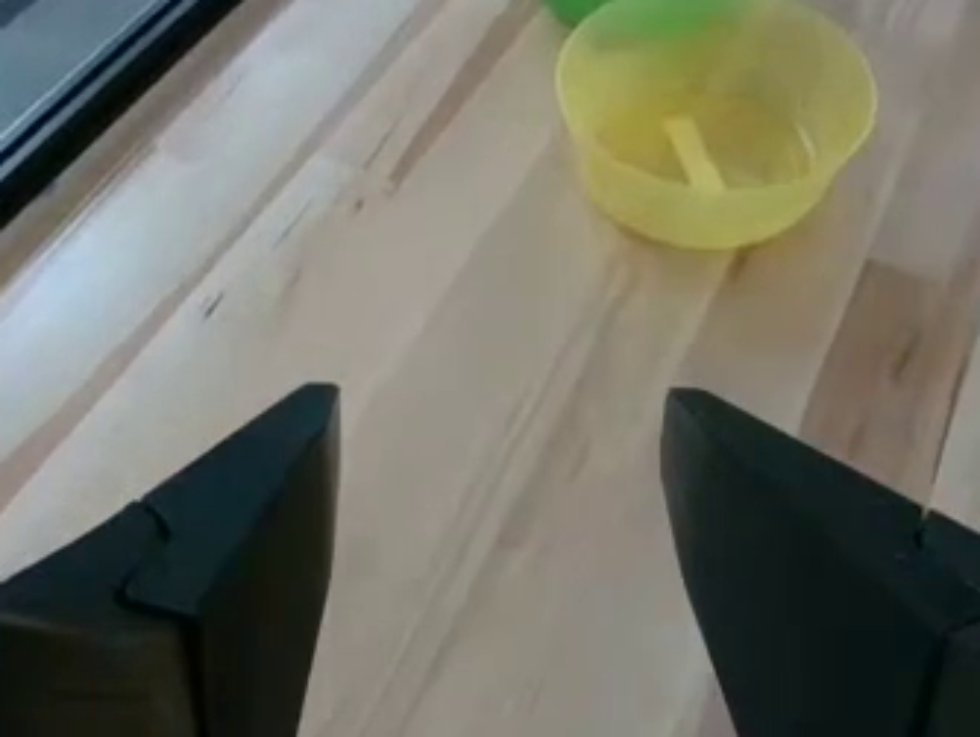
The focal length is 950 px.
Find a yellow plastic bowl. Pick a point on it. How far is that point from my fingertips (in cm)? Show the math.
Where the fingertips would meet: pixel (519, 436), depth ≈ 11.0 cm
Yellow plastic bowl: pixel (714, 83), depth ≈ 41.2 cm
Ahead = object depth − fingertip depth = 41.2 − 11.0 = 30.2 cm
Right of the fingertips ≈ 11.2 cm
Down from the fingertips ≈ -10.0 cm
Total distance = √(ahead² + right² + down²) = √(30.2² + 11.2² + (-10.0)²) = 33.7 cm
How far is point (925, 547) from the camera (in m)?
0.07
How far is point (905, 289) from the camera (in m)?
0.35
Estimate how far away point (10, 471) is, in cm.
34.0
